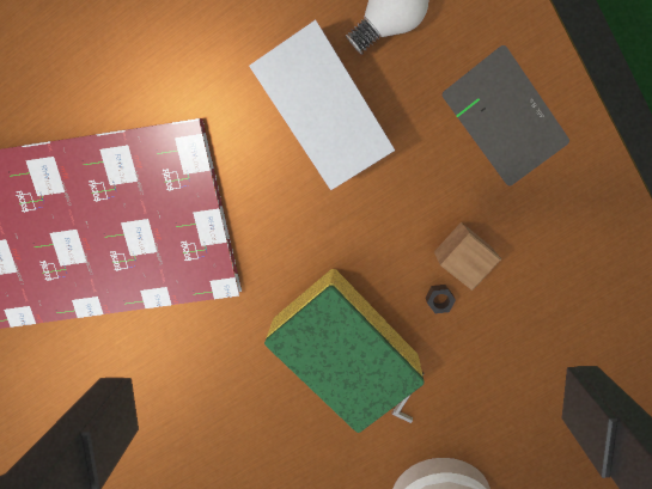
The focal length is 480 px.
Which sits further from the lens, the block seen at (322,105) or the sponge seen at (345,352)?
The sponge.
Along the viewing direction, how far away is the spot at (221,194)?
36.0 cm.
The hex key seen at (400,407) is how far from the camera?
40.3 cm.
